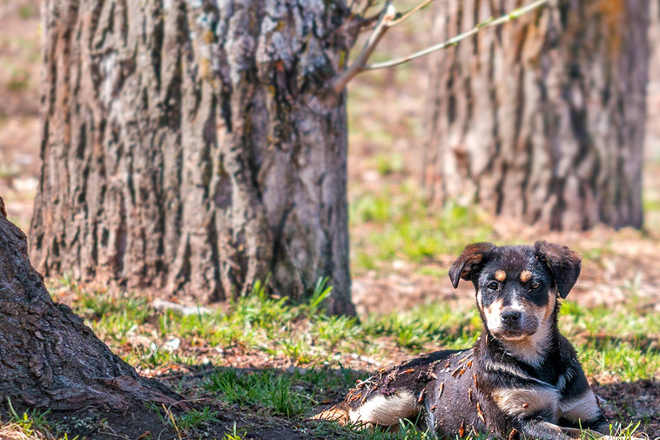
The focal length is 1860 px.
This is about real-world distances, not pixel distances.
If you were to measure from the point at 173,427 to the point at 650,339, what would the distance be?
461 cm

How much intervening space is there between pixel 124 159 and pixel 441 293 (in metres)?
3.89

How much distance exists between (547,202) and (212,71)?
636cm

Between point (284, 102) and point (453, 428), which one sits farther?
point (284, 102)

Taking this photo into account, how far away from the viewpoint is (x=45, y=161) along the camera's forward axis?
11.8 m

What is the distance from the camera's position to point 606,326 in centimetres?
1227

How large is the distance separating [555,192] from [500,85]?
1.07 metres

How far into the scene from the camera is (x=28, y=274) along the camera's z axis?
8250 mm

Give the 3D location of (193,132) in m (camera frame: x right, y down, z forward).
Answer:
(-0.80, -0.51, 10.98)

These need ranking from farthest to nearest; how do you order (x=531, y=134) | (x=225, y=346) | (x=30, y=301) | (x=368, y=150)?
(x=368, y=150) > (x=531, y=134) > (x=225, y=346) > (x=30, y=301)

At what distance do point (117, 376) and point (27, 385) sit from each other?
60 centimetres

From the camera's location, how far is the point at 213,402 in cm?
892

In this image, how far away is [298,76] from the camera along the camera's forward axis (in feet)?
35.8

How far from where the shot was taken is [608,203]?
16.7 meters

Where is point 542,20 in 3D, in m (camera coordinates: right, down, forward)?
(1.85, -1.74, 16.20)

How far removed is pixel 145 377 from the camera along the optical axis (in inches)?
354

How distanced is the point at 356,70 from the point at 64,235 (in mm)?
2294

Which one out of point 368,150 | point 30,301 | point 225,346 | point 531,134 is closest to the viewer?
point 30,301

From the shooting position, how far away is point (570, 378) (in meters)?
8.76

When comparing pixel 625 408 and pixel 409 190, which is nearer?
pixel 625 408

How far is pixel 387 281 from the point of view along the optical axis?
14.6 metres

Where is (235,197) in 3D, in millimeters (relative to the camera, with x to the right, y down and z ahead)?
(-560, -134, 11035)

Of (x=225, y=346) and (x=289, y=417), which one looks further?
(x=225, y=346)
